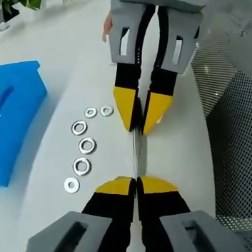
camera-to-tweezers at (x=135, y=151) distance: 15 centimeters
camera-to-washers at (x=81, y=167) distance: 14 centimeters
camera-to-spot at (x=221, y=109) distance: 18 centimeters
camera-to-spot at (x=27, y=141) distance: 16 centimeters
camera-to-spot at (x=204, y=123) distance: 16 centimeters
